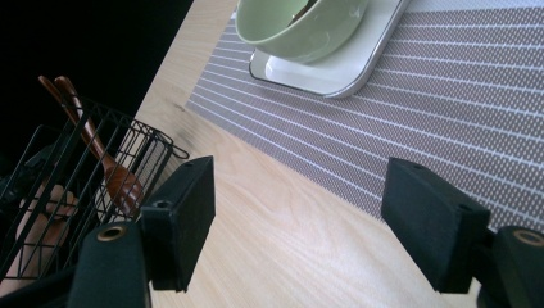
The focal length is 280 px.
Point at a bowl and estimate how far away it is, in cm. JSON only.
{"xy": [303, 41], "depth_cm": 21.1}
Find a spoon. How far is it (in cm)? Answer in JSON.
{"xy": [123, 185], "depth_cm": 34.4}
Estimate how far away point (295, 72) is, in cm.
28.0
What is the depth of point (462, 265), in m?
0.069
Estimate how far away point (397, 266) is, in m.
0.165
